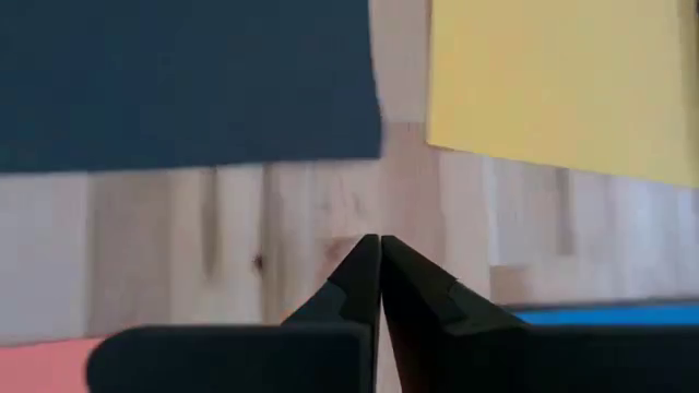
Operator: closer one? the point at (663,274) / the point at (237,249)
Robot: The point at (237,249)
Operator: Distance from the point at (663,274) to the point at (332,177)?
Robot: 0.326 m
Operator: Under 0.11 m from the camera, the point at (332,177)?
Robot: No
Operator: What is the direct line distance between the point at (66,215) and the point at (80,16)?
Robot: 0.115 m
